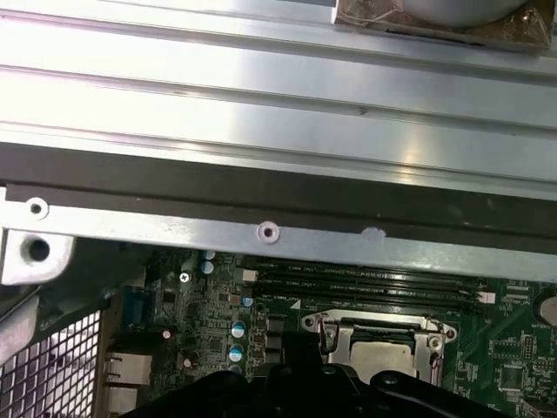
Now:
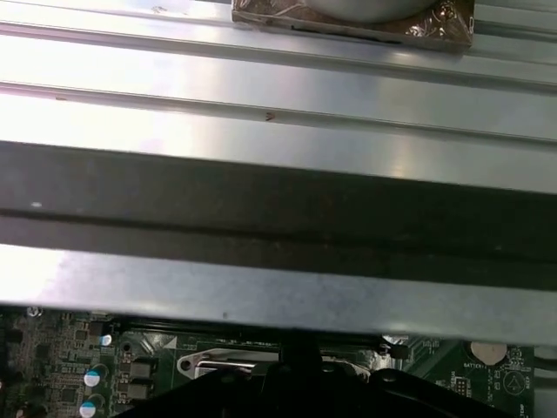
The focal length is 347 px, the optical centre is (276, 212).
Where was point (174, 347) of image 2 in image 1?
[298, 307]
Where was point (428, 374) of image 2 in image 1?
[502, 332]
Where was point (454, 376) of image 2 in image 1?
[523, 334]
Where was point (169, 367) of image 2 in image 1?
[295, 323]
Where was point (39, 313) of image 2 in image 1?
[189, 279]
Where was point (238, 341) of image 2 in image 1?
[350, 303]
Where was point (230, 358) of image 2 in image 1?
[344, 317]
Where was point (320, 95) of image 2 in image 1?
[410, 93]
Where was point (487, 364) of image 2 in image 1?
[552, 324]
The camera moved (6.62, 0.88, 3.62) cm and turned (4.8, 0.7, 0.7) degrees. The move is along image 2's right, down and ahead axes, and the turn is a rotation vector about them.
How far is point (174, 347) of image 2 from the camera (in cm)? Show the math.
Same point in image 1: (298, 307)
Lens distortion: small
Corrected for the turn = (298, 307) rotated by (-4.8, -0.7, -0.7) degrees = (296, 339)
Shift in x = 296 - 174 = 122 px
Pixels from centre = 296 - 276 = 20 px
Depth = (focal length · move right - pixels from centre · move ahead) / shift = (347 · 6.62 - 20 · 3.62) / 122 = (2297.14 - 72.4) / 122 = 2224.74 / 122 = 18.2 cm
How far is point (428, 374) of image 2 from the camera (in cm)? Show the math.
Same point in image 1: (502, 332)
Lens distortion: small
Corrected for the turn = (502, 332) rotated by (-4.8, -0.7, -0.7) degrees = (505, 362)
Shift in x = 505 - 428 = 77 px
Pixels from centre = 505 - 276 = 229 px
Depth = (focal length · move right - pixels from centre · move ahead) / shift = (347 · 6.62 - 229 · 3.62) / 77 = (2297.14 - 828.98) / 77 = 1468.16 / 77 = 19.1 cm
